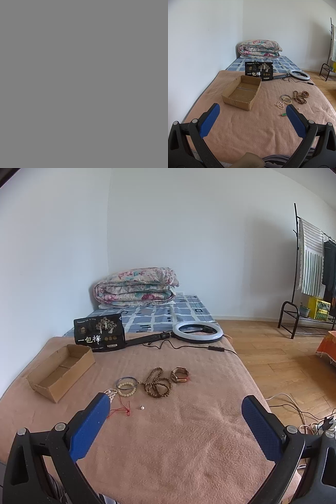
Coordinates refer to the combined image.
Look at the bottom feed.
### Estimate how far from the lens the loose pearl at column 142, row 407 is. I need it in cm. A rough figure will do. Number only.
38

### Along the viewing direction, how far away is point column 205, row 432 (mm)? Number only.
305

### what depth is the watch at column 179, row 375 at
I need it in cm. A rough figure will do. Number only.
50

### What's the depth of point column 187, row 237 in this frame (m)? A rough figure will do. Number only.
1.49

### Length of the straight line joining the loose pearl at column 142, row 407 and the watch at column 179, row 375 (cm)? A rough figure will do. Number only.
17

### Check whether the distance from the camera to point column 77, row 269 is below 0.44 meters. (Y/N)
N

